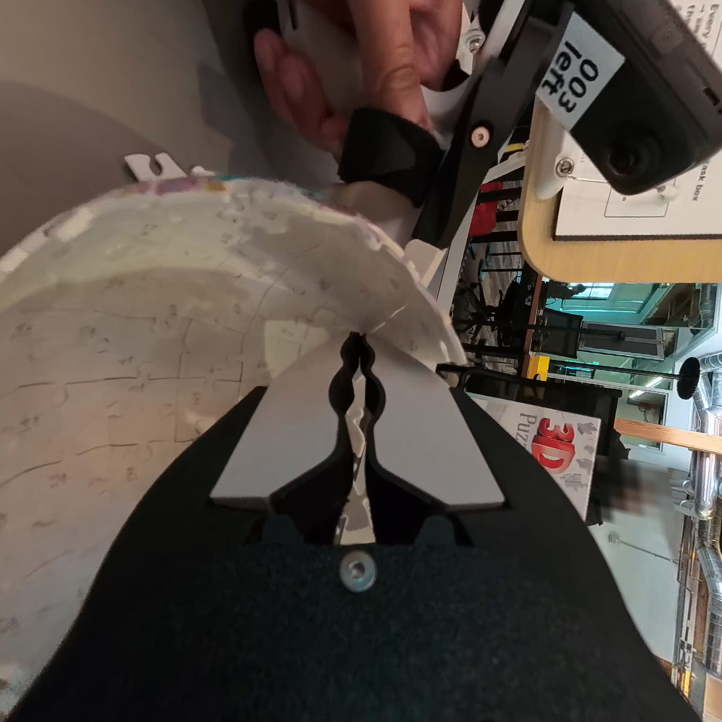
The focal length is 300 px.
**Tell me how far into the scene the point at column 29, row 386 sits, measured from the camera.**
8.5 cm

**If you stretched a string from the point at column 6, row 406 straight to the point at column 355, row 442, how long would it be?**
19.0 cm

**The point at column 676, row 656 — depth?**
408.5 cm

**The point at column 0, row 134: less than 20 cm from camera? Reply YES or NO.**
YES

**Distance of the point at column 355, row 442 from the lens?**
24.0 cm

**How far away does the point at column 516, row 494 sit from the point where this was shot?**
6.5 cm

